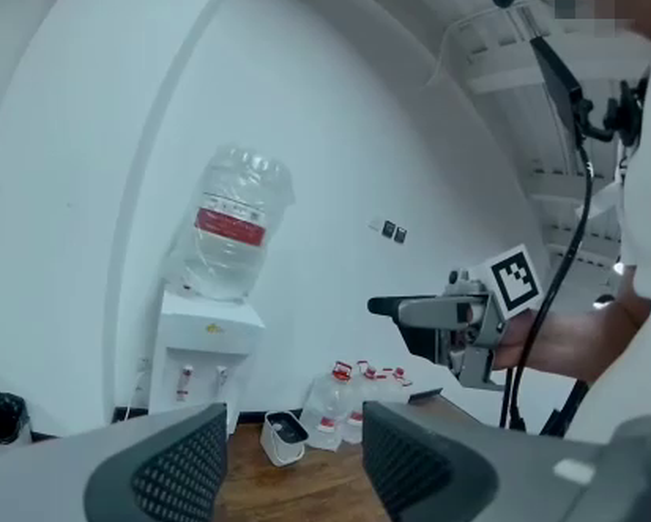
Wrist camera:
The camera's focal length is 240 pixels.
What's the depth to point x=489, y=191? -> 214.2 centimetres
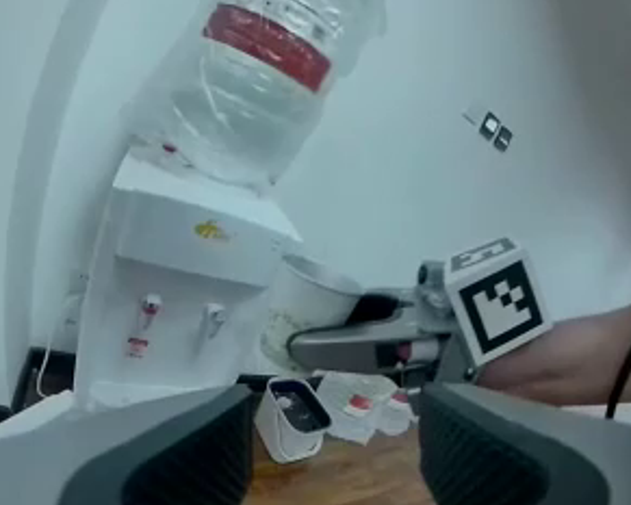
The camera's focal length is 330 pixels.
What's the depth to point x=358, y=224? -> 112.9 centimetres
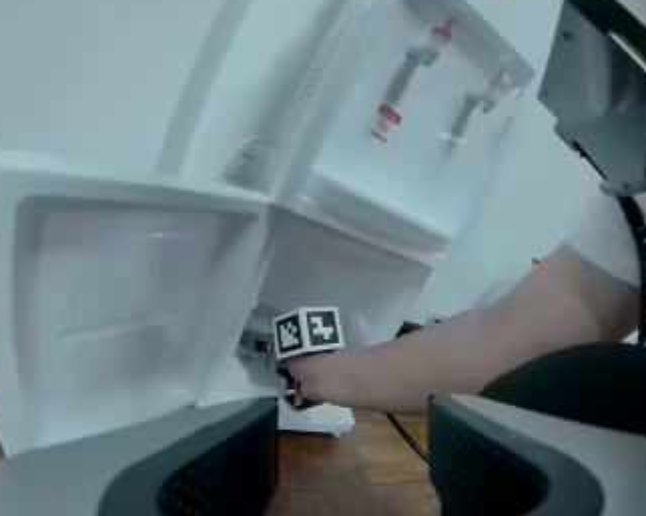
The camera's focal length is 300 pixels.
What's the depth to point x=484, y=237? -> 97.7 centimetres
